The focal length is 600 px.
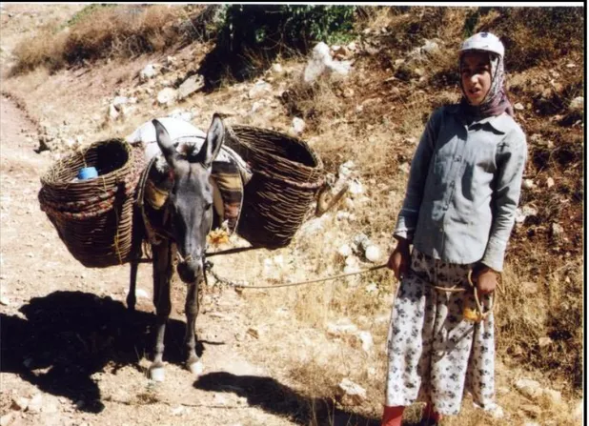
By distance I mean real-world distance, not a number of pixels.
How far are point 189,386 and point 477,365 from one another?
1.75 metres

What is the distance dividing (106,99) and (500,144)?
30.1ft

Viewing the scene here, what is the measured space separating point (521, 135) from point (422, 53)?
493 centimetres

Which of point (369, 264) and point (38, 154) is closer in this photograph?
point (369, 264)

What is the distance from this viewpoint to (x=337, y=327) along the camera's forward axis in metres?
4.28

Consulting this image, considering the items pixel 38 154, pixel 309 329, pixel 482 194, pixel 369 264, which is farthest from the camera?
pixel 38 154

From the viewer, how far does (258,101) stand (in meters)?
7.82

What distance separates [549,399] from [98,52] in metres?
11.2

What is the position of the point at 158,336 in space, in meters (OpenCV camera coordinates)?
(-0.83, 0.76, 3.70)

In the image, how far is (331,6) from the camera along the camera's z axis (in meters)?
8.38

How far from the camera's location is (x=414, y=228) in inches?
109

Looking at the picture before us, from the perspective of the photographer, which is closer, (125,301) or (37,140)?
(125,301)

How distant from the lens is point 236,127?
3.98 meters

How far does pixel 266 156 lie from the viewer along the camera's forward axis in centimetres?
347

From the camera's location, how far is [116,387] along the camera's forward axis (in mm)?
3576

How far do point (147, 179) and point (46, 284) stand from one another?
1.96 metres

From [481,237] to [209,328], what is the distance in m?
2.39

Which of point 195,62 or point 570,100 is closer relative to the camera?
point 570,100

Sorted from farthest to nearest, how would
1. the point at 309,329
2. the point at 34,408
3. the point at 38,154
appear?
the point at 38,154 → the point at 309,329 → the point at 34,408

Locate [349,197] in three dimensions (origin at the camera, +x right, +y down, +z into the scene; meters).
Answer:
(0.52, -0.15, 5.75)

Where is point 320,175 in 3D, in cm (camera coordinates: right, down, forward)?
(15, -22, 352)

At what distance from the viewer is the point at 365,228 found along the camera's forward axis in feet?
17.8

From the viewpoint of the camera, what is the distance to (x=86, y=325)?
4223 mm
